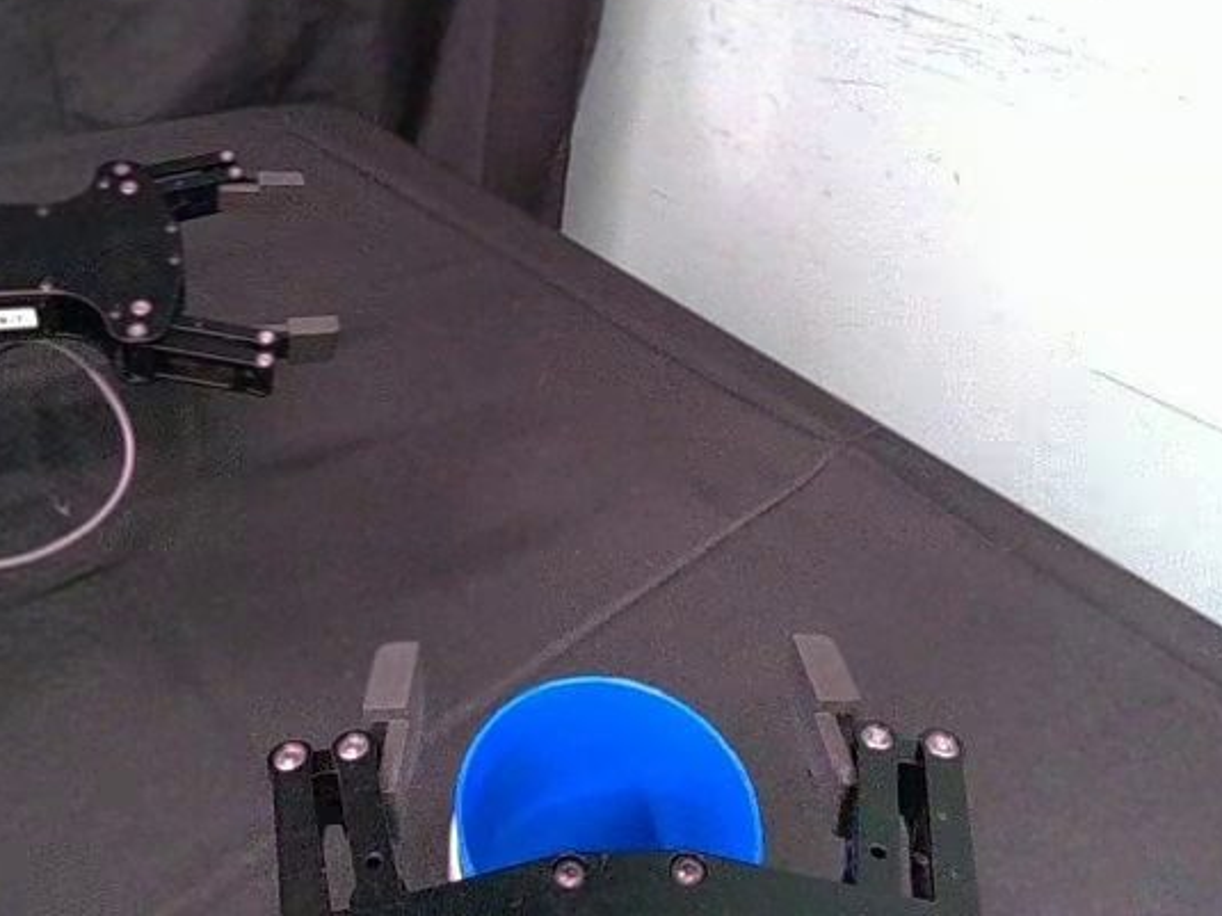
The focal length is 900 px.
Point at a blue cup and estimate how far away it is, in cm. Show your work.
Position in the image: (592, 761)
Edges: (457, 781), (742, 766)
Apparent span = √((742 − 457)² + (781 − 766)²) = 285 px
Real span ≈ 7.4 cm
Depth = focal length × real span / apparent span = 900 × 7.4 / 285 = 23.4 cm
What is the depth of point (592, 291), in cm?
57.1
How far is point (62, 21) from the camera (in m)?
0.68
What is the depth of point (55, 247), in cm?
30.7
